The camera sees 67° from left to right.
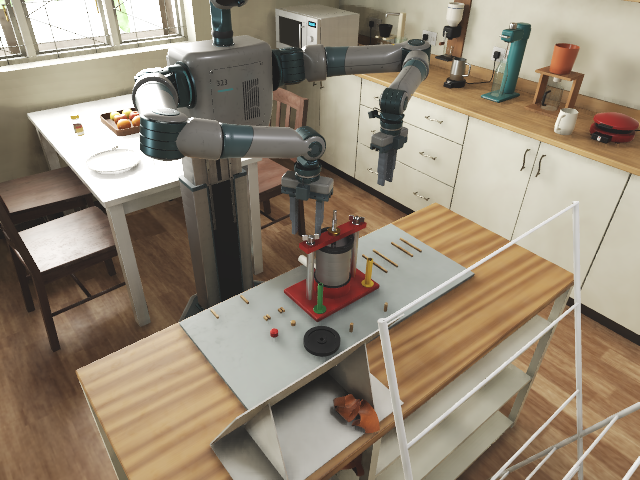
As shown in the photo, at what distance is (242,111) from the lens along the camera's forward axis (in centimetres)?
154.8

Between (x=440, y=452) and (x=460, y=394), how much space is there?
28.6cm

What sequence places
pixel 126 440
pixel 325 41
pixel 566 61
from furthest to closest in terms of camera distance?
1. pixel 325 41
2. pixel 566 61
3. pixel 126 440

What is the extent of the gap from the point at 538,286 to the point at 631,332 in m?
1.323

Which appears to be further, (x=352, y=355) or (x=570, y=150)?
(x=570, y=150)

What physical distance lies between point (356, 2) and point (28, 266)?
3040 mm

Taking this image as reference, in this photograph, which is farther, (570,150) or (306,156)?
(570,150)

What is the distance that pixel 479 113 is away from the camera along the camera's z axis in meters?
2.627

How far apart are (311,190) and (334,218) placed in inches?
5.42

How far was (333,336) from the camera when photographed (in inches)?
51.73

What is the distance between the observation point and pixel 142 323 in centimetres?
248.3

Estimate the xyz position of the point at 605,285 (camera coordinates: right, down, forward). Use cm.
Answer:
(143.8, 22.9, 243.0)

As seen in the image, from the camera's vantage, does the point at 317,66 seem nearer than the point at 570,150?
Yes

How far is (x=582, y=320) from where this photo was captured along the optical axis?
102.71 inches

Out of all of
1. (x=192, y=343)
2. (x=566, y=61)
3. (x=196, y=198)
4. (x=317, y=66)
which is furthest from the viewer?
(x=566, y=61)

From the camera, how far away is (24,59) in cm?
284.5

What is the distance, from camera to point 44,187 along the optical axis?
274.1 centimetres

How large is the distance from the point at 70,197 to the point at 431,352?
7.276 feet

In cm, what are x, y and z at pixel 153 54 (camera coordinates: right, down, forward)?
(-109.9, -122.5, 318.5)

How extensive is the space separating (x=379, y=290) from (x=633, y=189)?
4.766 feet

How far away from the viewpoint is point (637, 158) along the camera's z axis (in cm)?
219.2

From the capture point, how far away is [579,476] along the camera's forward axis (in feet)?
4.283

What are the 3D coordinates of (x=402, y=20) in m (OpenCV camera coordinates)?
(0.557, -1.482, 3.257)
